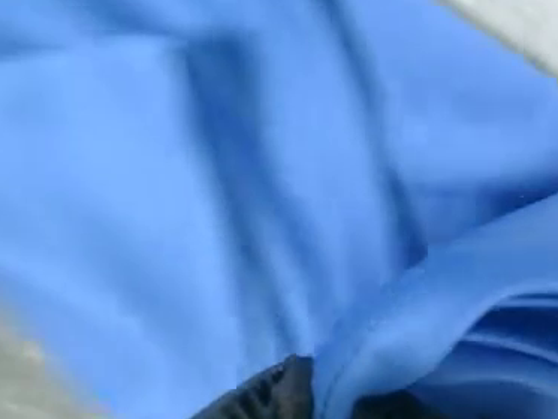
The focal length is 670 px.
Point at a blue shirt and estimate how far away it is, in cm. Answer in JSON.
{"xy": [506, 314], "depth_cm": 15.1}
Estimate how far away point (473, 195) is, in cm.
15.9
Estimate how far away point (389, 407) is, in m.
0.117
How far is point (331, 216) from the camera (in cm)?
16.2
